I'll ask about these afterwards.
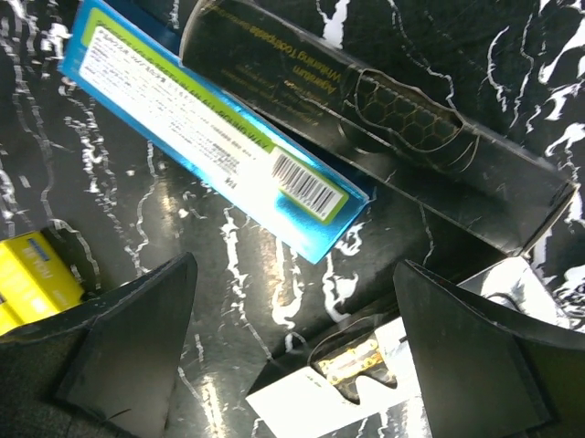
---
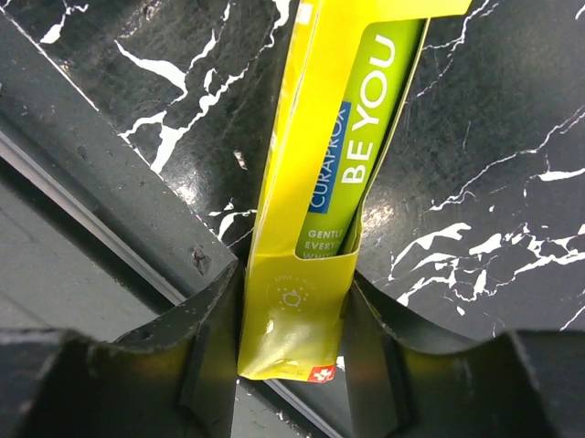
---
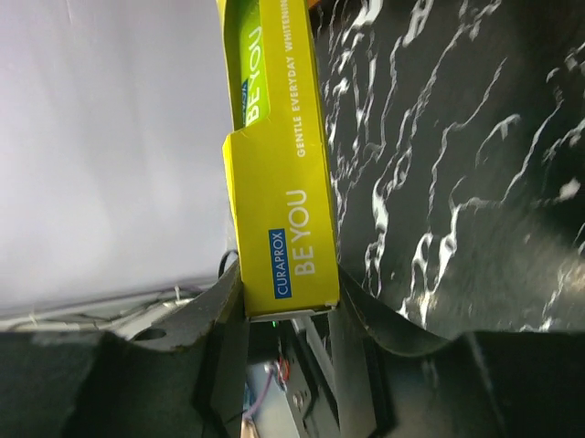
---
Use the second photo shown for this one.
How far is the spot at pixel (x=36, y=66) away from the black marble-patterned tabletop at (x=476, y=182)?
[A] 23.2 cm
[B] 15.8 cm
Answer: [B] 15.8 cm
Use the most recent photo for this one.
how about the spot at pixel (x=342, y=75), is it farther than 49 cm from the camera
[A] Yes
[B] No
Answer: [B] No
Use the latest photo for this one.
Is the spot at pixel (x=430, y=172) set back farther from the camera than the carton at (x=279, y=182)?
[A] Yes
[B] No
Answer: [A] Yes
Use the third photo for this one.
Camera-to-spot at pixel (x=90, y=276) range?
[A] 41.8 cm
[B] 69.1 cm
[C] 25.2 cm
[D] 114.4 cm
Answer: [B] 69.1 cm
